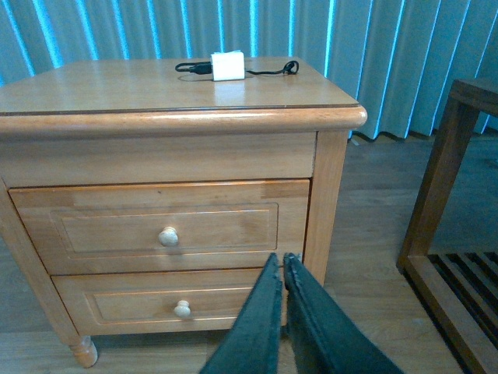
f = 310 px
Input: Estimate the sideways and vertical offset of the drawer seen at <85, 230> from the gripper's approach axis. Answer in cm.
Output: 22.6 left / 18.0 down
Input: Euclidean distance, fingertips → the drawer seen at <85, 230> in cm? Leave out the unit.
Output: 38.3
